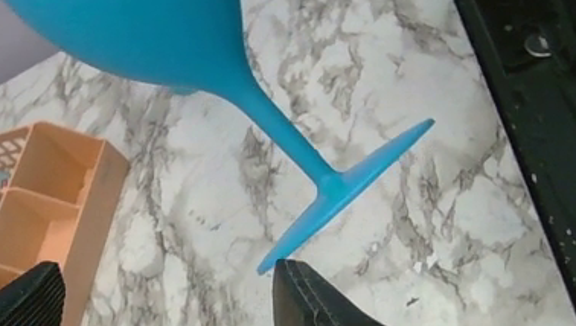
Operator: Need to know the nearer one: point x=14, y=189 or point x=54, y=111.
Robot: point x=14, y=189
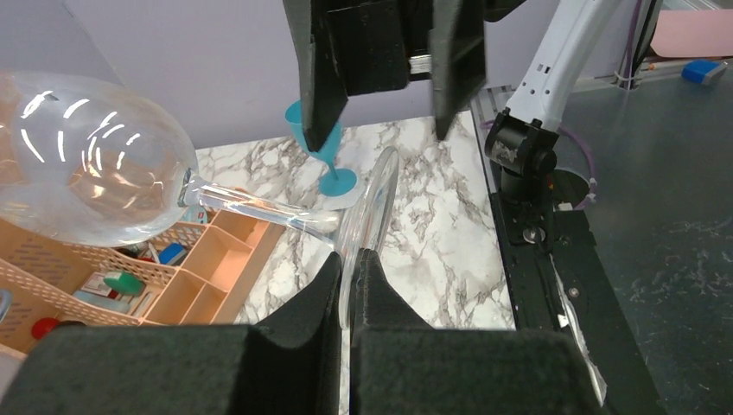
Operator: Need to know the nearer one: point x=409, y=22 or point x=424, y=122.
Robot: point x=409, y=22
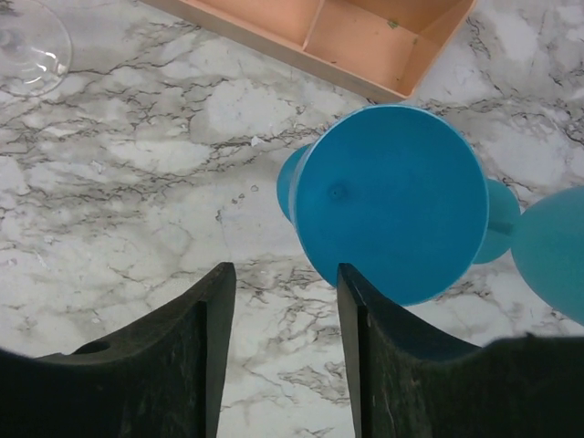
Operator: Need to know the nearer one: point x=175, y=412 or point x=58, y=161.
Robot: point x=175, y=412
